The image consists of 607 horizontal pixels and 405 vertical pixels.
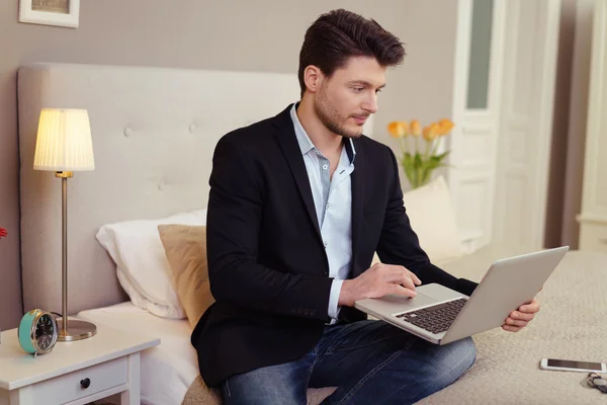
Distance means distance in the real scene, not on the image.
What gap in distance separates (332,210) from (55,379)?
2.55 feet

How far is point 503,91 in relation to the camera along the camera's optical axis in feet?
16.8

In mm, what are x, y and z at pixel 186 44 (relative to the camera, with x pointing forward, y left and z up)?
(3000, 409, 554)

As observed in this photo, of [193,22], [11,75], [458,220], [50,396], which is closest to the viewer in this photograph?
[50,396]

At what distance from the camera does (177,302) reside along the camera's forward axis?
2486 mm

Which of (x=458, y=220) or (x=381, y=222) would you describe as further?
(x=458, y=220)

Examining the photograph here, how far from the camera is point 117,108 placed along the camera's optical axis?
2.61 meters

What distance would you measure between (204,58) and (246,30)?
26cm

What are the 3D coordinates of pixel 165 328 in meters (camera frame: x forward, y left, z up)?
(2.41, 0.39, -0.35)

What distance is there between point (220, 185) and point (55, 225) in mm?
676

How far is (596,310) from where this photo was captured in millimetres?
2572

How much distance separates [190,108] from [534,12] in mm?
2808

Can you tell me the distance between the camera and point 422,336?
6.06ft

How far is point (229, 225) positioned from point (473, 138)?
118 inches

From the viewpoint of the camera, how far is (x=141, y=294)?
260 cm

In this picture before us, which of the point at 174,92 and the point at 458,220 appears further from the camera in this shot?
the point at 458,220

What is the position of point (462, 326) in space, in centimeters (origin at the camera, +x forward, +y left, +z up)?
(183, -34, -26)

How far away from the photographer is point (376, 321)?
7.13 feet

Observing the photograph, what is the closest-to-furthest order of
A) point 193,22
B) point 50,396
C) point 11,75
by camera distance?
point 50,396, point 11,75, point 193,22

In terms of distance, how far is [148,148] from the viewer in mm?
2721

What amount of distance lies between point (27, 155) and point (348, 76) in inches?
38.5

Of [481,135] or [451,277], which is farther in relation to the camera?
[481,135]

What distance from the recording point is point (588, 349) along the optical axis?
84.8 inches
